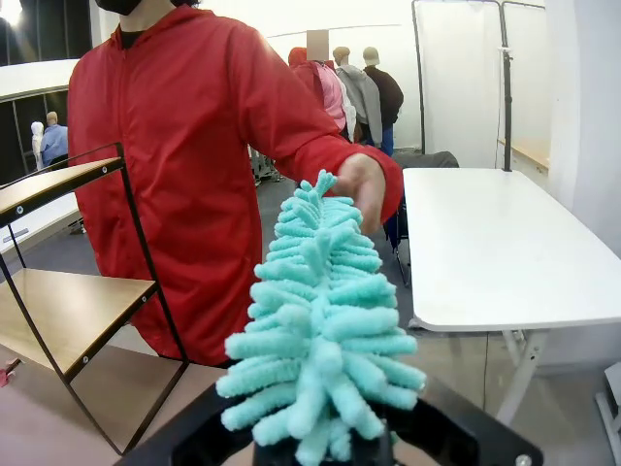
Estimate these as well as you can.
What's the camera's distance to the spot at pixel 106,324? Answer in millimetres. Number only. 367
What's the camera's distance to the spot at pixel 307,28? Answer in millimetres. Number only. 4843
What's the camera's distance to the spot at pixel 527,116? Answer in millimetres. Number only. 3007
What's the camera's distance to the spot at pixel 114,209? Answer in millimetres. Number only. 584
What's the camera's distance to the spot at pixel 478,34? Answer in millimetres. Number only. 2814
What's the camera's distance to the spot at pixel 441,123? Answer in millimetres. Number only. 3379
